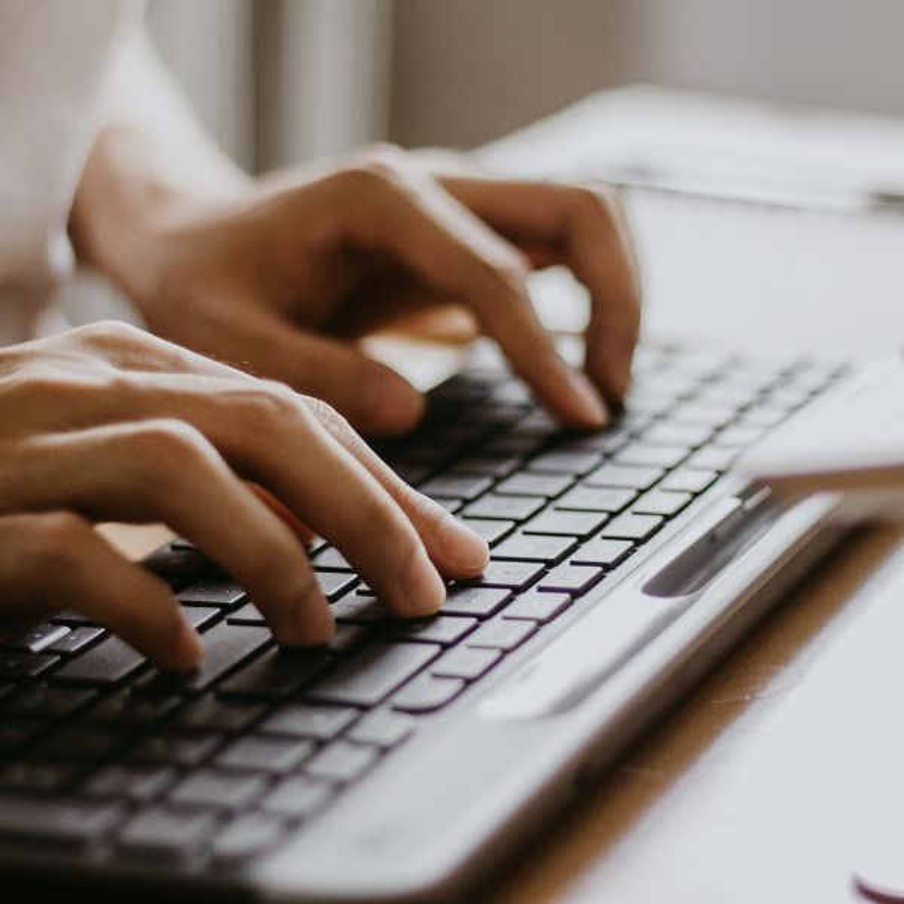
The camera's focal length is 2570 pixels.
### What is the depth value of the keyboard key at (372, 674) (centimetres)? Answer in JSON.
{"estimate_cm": 53.2}

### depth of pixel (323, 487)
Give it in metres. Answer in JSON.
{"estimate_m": 0.568}

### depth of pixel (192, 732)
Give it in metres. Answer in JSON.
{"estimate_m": 0.510}

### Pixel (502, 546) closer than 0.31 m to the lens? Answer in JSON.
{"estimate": false}

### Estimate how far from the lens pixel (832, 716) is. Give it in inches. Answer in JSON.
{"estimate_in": 21.9}

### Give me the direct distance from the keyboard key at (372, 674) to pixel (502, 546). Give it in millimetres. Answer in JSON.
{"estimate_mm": 82}

